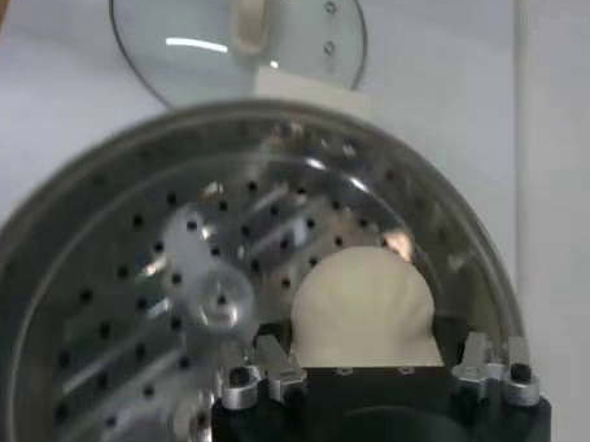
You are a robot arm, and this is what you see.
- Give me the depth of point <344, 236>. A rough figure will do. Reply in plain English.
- Point <344, 236> has a depth from the camera of 32 centimetres.
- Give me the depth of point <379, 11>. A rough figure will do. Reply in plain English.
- Point <379, 11> has a depth from the camera of 52 centimetres.
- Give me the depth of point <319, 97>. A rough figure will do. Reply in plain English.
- Point <319, 97> has a depth from the camera of 28 centimetres.
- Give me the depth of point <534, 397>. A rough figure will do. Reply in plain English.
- Point <534, 397> has a depth from the camera of 14 centimetres.
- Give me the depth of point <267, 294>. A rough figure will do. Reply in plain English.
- Point <267, 294> has a depth from the camera of 30 centimetres.
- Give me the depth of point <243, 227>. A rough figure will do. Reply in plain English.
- Point <243, 227> has a depth from the camera of 30 centimetres.
